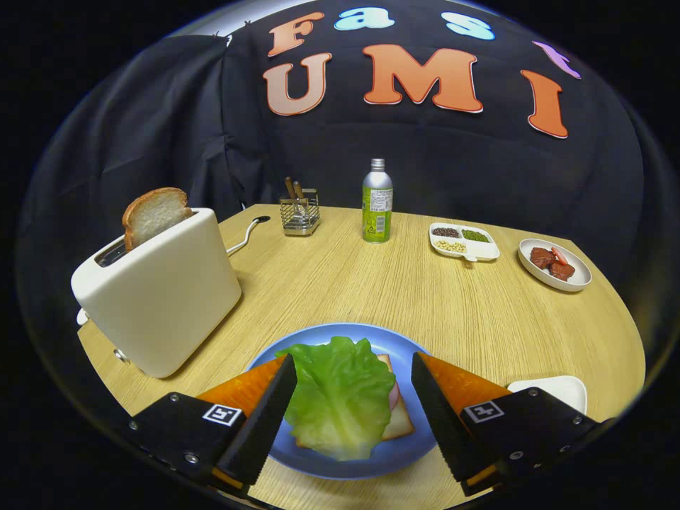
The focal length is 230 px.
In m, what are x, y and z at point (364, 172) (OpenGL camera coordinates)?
(0.079, 0.320, -0.737)

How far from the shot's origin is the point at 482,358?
216 millimetres

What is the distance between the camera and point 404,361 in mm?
211

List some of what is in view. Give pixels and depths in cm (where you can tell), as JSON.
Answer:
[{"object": "white plate", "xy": [555, 264]}, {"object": "blue plate", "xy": [319, 341]}, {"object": "wire holder", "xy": [299, 212]}, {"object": "white tray", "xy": [557, 389]}, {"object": "wooden table", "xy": [355, 290], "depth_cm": 36.0}, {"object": "green lettuce leaf", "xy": [339, 393], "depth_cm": 14.4}]

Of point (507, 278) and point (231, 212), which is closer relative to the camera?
point (507, 278)

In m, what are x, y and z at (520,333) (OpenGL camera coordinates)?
(0.253, -0.124, -0.235)

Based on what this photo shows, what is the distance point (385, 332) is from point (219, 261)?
0.225 meters

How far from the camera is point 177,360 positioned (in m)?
0.201

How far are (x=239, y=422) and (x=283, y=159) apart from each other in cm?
96.6

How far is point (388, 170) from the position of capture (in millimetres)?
697

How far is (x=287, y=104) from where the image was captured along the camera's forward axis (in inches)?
27.26

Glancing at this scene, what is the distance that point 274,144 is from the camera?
2.713ft

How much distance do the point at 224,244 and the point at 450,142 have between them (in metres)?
0.706

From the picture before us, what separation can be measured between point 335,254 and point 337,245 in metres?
0.044

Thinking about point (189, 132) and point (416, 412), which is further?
point (189, 132)

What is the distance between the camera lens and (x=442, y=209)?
0.691 metres

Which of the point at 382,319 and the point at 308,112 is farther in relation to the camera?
the point at 308,112

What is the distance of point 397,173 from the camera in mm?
692
